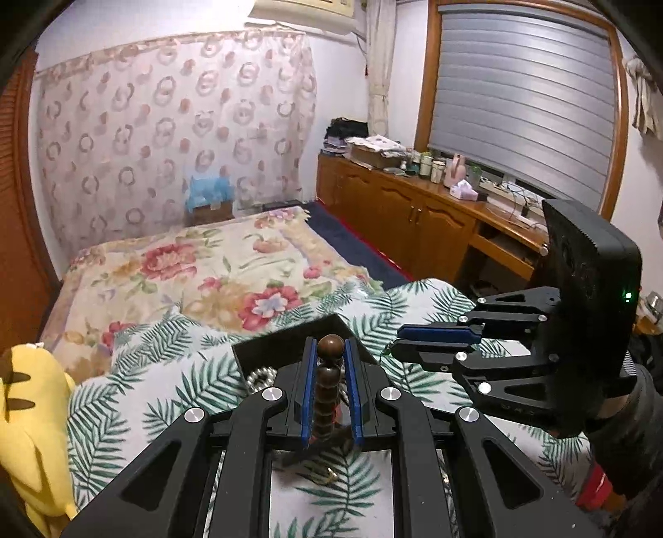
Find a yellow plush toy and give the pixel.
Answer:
(25, 422)

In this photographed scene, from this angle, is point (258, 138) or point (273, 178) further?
point (273, 178)

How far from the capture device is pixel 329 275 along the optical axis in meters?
0.937

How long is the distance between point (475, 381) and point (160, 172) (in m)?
2.034

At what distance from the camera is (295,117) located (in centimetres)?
174.3

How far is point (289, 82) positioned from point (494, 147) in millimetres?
1594

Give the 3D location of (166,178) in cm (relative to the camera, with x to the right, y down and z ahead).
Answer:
(-120.7, -75.4, 147.7)

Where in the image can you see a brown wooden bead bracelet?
[327,385]

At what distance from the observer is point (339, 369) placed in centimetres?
12.4

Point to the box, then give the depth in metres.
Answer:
[290,344], 0.281 metres

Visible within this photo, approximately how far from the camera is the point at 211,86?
1.276 m

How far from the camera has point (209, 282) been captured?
0.839 metres

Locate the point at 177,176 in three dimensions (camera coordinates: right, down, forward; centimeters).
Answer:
(-114.1, -77.6, 152.3)

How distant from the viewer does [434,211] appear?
4.394 ft

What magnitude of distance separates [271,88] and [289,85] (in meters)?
0.157

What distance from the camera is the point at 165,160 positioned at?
1397 mm

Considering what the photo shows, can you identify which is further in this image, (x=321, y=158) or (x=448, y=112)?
(x=321, y=158)

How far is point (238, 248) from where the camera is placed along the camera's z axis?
41.80 inches

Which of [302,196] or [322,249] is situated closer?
[322,249]

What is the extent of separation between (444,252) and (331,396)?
1.402 m
